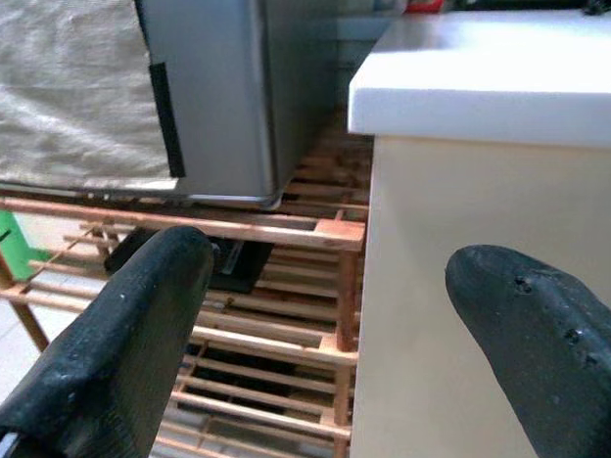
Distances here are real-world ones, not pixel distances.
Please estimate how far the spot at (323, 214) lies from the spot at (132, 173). Around 21.4 cm.
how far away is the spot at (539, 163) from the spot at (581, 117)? Around 3.9 cm.
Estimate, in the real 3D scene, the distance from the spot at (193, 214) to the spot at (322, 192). Around 15.5 cm.
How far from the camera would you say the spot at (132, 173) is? Around 43.3 cm.
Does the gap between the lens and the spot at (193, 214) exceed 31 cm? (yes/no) Yes.
